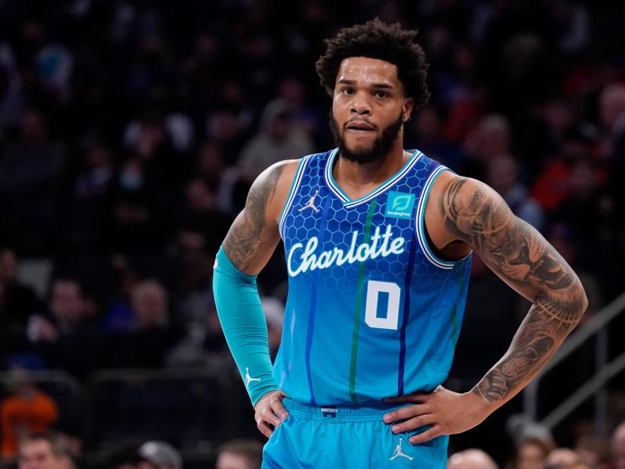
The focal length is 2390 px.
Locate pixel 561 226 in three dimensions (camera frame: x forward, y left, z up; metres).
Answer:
(20.67, -2.15, 0.07)

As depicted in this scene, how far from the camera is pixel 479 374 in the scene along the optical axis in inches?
771

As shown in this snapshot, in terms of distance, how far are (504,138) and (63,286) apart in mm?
4695

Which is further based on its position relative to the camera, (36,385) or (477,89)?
(477,89)

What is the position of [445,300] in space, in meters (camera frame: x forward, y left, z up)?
(8.31, -0.46, -0.23)

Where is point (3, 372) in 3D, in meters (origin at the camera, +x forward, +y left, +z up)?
(19.89, 2.57, -1.15)

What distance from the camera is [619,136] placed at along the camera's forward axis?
20125 millimetres

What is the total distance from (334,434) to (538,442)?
8729 millimetres

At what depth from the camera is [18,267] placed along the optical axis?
24810mm

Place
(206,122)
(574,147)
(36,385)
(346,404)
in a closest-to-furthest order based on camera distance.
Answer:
(346,404) < (36,385) < (574,147) < (206,122)

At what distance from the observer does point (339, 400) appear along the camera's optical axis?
824 centimetres

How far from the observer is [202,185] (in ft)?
80.9

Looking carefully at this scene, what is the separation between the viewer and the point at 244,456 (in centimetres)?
1471

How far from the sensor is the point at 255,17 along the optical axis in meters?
31.4

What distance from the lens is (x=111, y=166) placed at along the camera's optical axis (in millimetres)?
26565

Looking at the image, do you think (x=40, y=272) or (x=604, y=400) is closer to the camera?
(x=604, y=400)

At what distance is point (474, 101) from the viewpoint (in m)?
26.3

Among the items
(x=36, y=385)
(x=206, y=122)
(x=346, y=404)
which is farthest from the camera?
(x=206, y=122)

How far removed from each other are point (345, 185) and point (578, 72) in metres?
18.5

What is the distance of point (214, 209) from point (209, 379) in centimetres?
492

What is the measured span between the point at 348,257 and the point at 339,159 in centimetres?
67

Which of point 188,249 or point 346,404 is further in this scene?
point 188,249

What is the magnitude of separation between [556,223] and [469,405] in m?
13.2
